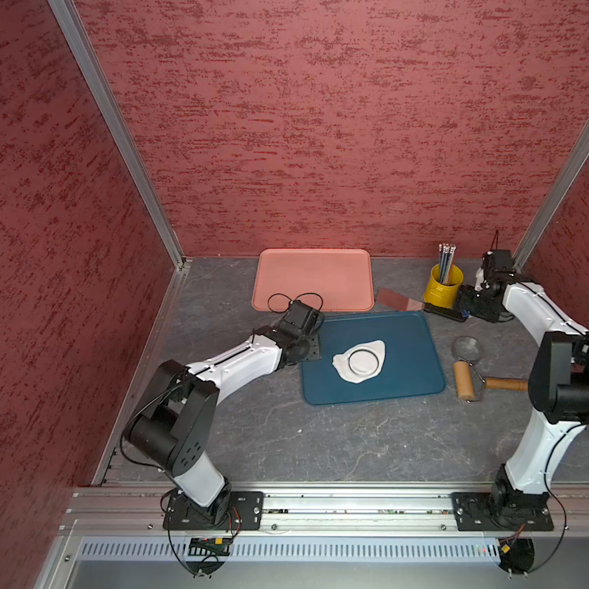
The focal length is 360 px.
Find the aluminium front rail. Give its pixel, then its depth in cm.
(324, 514), 76.6 cm
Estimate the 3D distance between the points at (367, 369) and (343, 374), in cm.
6.8
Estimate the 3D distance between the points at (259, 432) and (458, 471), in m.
0.47
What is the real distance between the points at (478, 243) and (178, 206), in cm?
99.3
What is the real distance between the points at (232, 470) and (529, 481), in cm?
60.8
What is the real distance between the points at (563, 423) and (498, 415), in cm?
37.6
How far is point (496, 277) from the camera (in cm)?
73.7
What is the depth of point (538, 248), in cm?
116.8
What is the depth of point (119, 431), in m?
0.91
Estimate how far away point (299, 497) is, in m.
0.78
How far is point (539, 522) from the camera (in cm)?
74.1
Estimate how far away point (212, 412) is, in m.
0.48
